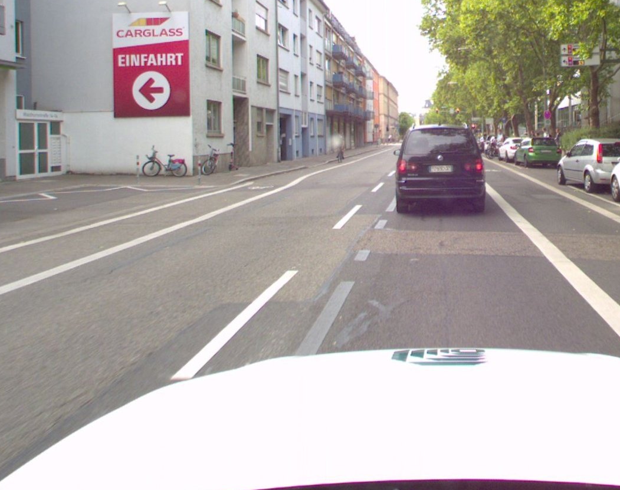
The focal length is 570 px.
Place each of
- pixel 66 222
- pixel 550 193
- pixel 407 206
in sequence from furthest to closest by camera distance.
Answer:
pixel 550 193, pixel 66 222, pixel 407 206

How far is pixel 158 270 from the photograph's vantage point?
24.1 ft

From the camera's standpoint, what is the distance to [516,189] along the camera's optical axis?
14.8 m

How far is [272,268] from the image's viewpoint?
23.1 ft

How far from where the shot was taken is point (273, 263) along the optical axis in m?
7.19

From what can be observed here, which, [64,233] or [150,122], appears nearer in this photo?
[64,233]

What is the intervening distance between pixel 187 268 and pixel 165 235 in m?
2.76

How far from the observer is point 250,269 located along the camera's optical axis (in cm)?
704

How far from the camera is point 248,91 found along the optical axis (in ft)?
96.6

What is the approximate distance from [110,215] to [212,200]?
2597mm

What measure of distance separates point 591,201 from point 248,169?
17.9 meters

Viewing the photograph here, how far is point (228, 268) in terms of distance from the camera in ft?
23.5

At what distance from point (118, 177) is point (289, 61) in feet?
56.6

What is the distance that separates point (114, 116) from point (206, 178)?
4.49 meters

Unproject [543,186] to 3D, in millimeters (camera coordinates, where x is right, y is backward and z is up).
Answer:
(6877, -15934, 1594)

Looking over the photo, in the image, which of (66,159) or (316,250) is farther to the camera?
(66,159)

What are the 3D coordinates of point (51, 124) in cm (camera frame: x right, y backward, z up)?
(-966, -2403, 471)

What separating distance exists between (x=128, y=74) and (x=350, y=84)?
39.9m

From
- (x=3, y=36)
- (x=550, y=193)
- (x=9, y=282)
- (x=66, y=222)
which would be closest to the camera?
(x=9, y=282)

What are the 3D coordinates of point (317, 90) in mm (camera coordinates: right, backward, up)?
(631, -45271, 12068)

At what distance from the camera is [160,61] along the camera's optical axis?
75.2 feet

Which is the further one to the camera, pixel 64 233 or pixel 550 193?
pixel 550 193

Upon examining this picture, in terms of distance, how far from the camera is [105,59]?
23448 mm
